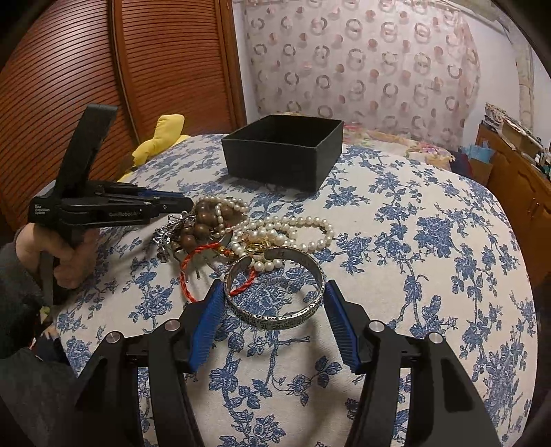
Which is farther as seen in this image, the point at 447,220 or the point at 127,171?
the point at 127,171

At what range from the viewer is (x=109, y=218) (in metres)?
0.13

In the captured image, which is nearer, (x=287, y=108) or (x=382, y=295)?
(x=382, y=295)

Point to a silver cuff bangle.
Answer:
(276, 320)

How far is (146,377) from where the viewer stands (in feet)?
0.34

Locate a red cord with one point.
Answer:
(188,272)

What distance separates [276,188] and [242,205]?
60 millimetres

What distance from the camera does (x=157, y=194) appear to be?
0.21 meters

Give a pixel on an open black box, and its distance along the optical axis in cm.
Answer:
(276, 165), 23.5 cm

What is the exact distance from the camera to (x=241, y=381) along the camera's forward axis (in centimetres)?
10.8

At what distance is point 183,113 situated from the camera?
0.91 m

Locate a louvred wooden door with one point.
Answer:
(69, 86)

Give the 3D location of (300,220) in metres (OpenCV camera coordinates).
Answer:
(0.024, -0.011, 0.200)

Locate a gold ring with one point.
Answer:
(257, 248)

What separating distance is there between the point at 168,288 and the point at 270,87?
231.2cm

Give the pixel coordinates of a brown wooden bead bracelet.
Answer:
[203,220]

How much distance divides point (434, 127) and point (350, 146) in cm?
190.6

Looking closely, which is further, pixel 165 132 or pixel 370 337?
pixel 165 132

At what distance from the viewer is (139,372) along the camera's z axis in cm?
10.5

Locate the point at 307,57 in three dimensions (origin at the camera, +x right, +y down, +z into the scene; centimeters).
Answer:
(31.6, -166.1, 149.1)

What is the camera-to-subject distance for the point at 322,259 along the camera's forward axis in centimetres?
17.1

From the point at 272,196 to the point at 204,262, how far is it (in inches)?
4.28

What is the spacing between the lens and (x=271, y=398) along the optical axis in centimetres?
9.9
